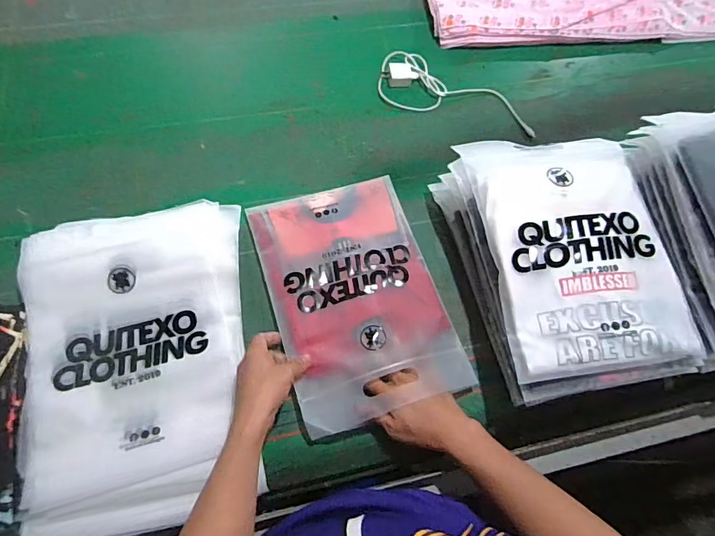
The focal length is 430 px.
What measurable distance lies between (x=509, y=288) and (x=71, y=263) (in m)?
0.60

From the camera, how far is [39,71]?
0.79 metres

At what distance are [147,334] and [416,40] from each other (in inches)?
29.22

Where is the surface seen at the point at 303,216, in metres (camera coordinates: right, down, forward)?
(-0.084, -0.082, 0.679)

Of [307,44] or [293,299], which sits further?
[307,44]

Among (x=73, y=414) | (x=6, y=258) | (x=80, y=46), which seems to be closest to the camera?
(x=73, y=414)

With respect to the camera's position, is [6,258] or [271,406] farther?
[6,258]

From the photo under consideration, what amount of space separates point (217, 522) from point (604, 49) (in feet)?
3.46

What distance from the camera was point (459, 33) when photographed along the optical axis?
867 millimetres

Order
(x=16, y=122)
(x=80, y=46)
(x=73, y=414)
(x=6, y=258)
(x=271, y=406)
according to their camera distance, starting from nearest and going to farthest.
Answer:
(x=271, y=406)
(x=73, y=414)
(x=6, y=258)
(x=16, y=122)
(x=80, y=46)

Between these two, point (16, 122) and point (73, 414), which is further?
point (16, 122)

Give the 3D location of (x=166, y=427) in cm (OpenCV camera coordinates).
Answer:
(-24.4, 20.4, 55.3)

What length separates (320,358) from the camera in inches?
23.34

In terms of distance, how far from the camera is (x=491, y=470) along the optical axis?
493mm

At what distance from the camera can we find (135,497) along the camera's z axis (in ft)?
1.72

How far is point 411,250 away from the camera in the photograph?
66.7cm

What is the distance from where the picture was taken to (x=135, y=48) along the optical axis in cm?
82.7

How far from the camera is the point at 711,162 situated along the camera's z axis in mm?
570

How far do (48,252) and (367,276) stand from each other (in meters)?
0.46

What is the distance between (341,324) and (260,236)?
192 mm

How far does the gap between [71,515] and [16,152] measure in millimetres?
578

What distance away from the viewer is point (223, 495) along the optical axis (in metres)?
0.44

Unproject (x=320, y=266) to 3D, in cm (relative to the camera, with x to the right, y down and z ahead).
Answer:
(-5.5, -0.2, 64.6)
